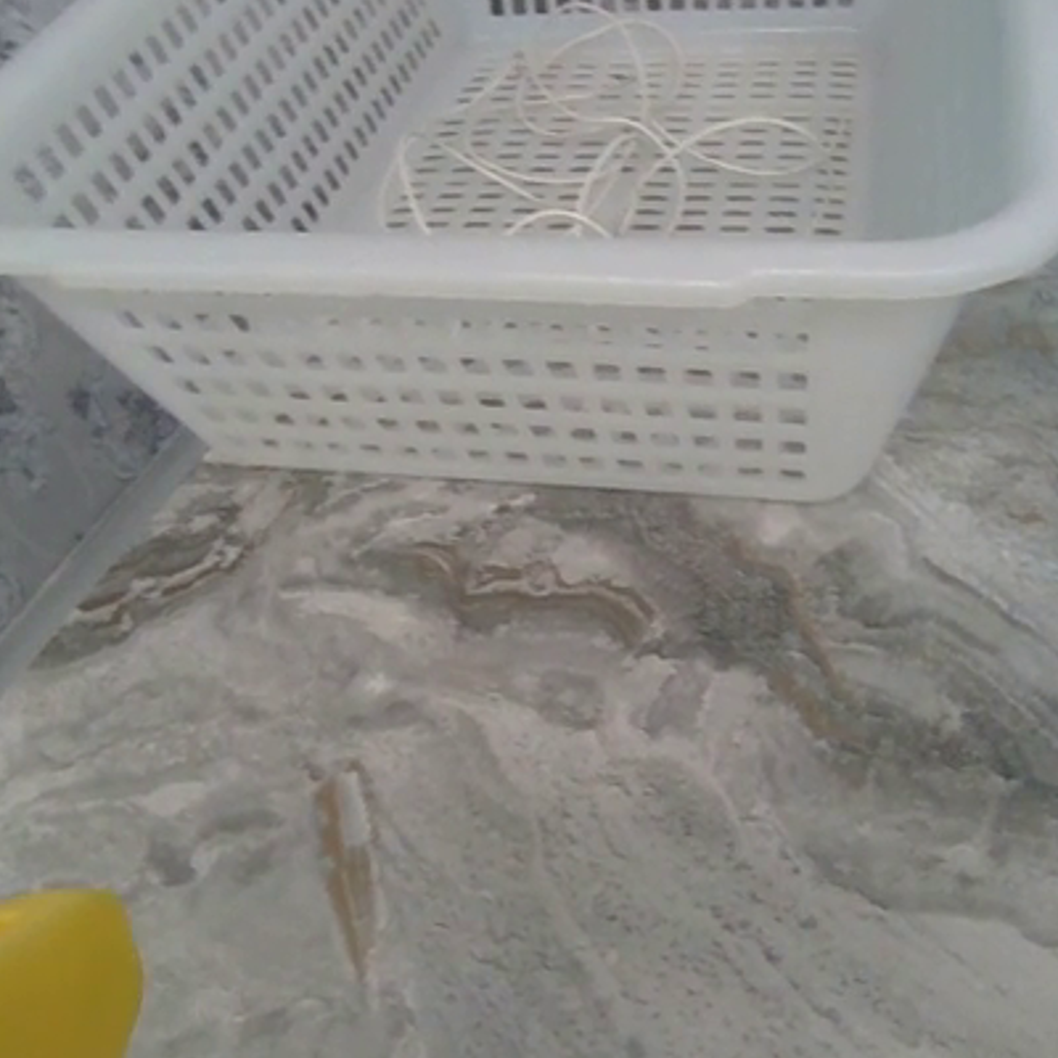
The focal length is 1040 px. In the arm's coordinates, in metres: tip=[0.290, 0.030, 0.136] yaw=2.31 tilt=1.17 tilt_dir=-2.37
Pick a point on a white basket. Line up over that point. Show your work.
White basket: pixel (181, 152)
Going straight down, the gripper lands: below the picture
Gap right in the picture ≈ -0.144 m
Gap up in the picture ≈ 0.262 m
Picture right, in the arm's axes = (cos(yaw), sin(yaw)) = (cos(2.31), sin(2.31)) = (-0.674, 0.739)
Picture up, in the arm's axes = (-sin(yaw), cos(yaw)) = (-0.739, -0.674)
Move = gap right * picture right + gap up * picture up = -0.144 * (-0.674, 0.739) + 0.262 * (-0.739, -0.674) = (-0.097, -0.283) m
Target = tip + move = (0.290, 0.030) + (-0.097, -0.283) = (0.193, -0.253) m
Length of the move = sqrt((-0.097)^2 + (-0.283)^2) = 0.299 m
Lined up before moving (within 0.02 m)? 0.299 >= 0.02, so no
